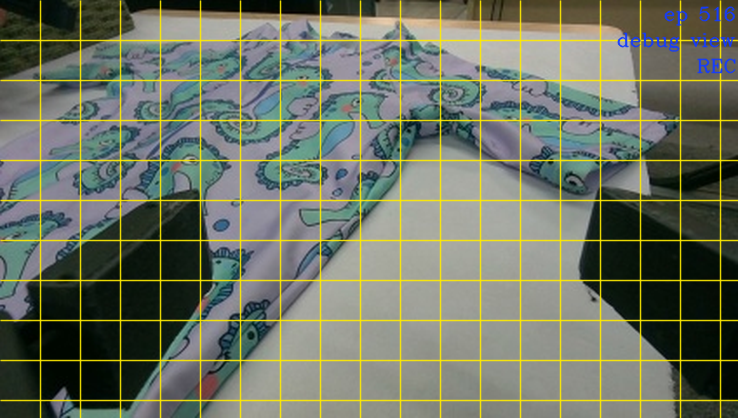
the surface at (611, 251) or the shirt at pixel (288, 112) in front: the surface at (611, 251)
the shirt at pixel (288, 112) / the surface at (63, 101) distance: 23 centimetres
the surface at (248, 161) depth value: 24 centimetres
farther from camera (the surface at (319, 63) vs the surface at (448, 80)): the surface at (319, 63)
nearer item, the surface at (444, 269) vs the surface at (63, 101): the surface at (444, 269)
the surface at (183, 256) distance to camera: 8 centimetres
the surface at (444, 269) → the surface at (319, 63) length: 25 centimetres
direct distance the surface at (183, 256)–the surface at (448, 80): 26 centimetres
